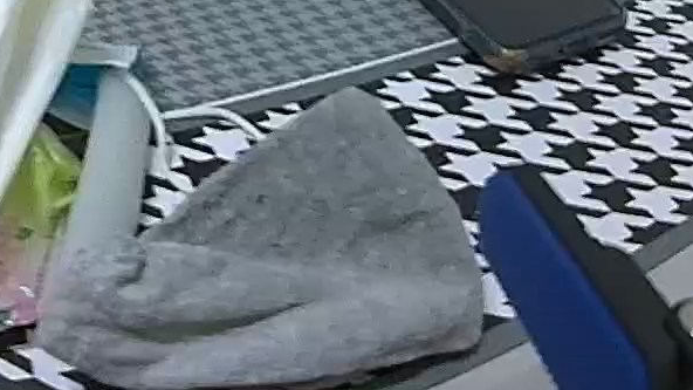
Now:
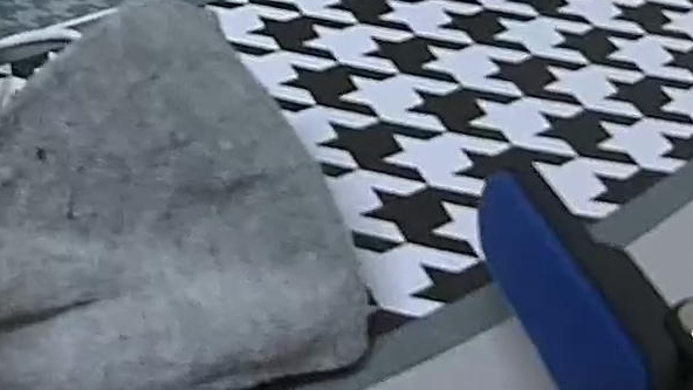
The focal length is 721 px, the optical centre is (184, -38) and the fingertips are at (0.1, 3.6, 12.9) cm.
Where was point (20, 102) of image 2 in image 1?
[244, 161]
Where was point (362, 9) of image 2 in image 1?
[448, 103]
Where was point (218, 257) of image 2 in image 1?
[388, 270]
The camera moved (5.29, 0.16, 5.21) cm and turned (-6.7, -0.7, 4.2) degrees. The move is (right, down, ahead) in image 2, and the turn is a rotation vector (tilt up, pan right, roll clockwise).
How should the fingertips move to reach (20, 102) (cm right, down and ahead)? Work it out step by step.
In image 1: (244, 161)
Lens distortion: small
Without the rotation = (244, 161) rotated by (6.7, 0.7, -4.2) degrees = (262, 68)
Parallax in x = 262 - 20 = 242 px
Pixels from centre = 262 - 184 = 78 px
Depth = (focal length · move right - pixels from centre · move ahead) / parallax = (721 · 5.29 - 78 · 5.21) / 242 = (3814.09 - 406.38) / 242 = 3407.71 / 242 = 14.1 cm
Right of the camera = (x - centre x) · depth / focal length = (20 - 184) · 14.1 / 721 = -3.2 cm
Down from the camera = (y - centre y) · depth / focal length = (102 - (-38)) · 14.1 / 721 = 2.7 cm
From the fingertips = (right, down, depth) - fingertips = (-3.2, 2.7, 14.1) - (0.1, 3.6, 12.9) = (-3.3, -0.9, 1.2) cm
Between the fingers? maybe
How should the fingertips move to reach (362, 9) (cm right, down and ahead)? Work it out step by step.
In image 1: (448, 103)
Lens distortion: too large to triangulate
Estimated depth ≈ 20.5 cm
Right of the camera ≈ 5.2 cm
Down from the camera ≈ 1.4 cm
From the fingertips = (right, down, depth) - fingertips = (5.2, 1.4, 20.5) - (0.1, 3.6, 12.9) = (5.1, -2.2, 7.6) cm
Between the fingers? no
